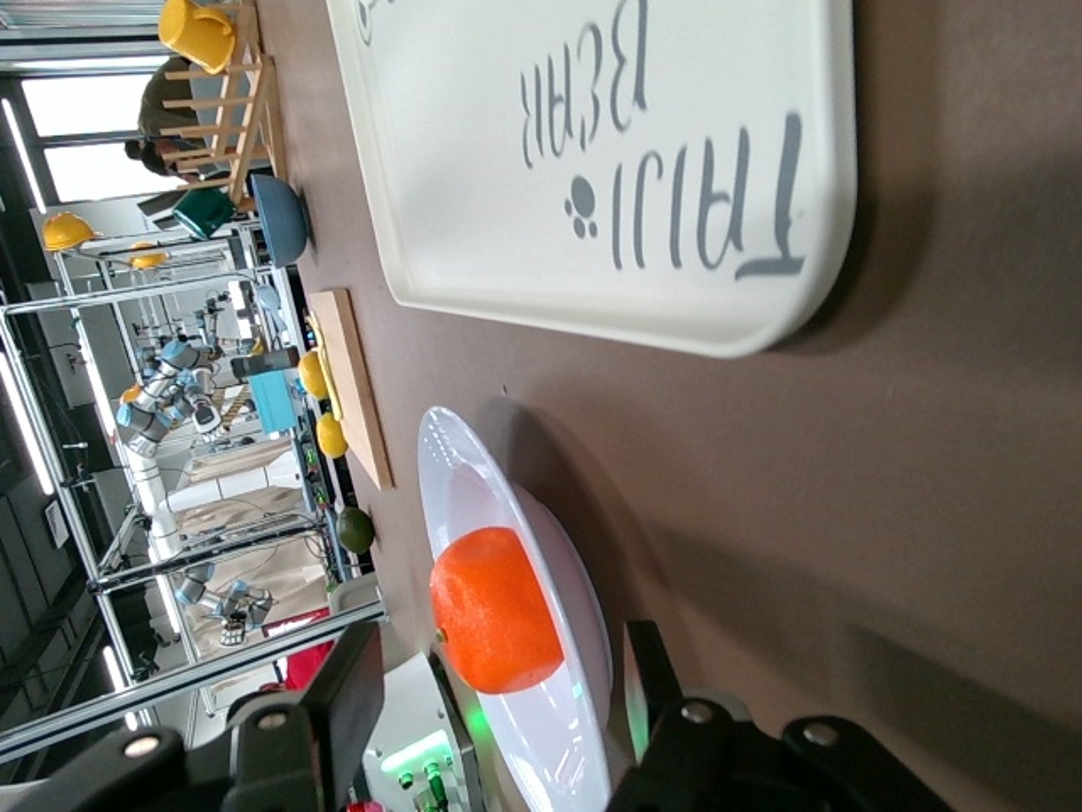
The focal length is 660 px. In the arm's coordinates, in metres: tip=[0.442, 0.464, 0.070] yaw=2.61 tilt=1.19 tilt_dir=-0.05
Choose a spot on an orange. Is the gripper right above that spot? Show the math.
Orange: at (494, 621)
Going straight down, the gripper lands at: (720, 562)
Error right in the picture ≈ -0.072 m
Error up in the picture ≈ -0.081 m
Picture right, in the arm's axes = (cos(yaw), sin(yaw)) = (cos(2.61), sin(2.61)) = (-0.862, 0.507)
Picture up, in the arm's axes = (-sin(yaw), cos(yaw)) = (-0.507, -0.862)
Move = error right × picture right + error up × picture up = -0.072 × (-0.862, 0.507) + (-0.081) × (-0.507, -0.862) = (0.103, 0.033) m
Goal = tip + move = (0.442, 0.464) + (0.103, 0.033) = (0.545, 0.497) m
Distance to move = √(0.103² + 0.033²) = 0.108 m
Lined up (within 0.02 m)? 0.108 ≥ 0.02, so no
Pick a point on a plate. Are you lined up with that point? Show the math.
Plate: at (546, 726)
Going straight down, the gripper lands at: (720, 562)
Error right in the picture ≈ -0.077 m
Error up in the picture ≈ -0.181 m
Picture right, in the arm's axes = (cos(yaw), sin(yaw)) = (cos(2.61), sin(2.61)) = (-0.862, 0.507)
Picture up, in the arm's axes = (-sin(yaw), cos(yaw)) = (-0.507, -0.862)
Move = error right × picture right + error up × picture up = -0.077 × (-0.862, 0.507) + (-0.181) × (-0.507, -0.862) = (0.158, 0.117) m
Goal = tip + move = (0.442, 0.464) + (0.158, 0.117) = (0.600, 0.581) m
Distance to move = √(0.158² + 0.117²) = 0.197 m
Lined up (within 0.02 m)? 0.197 ≥ 0.02, so no
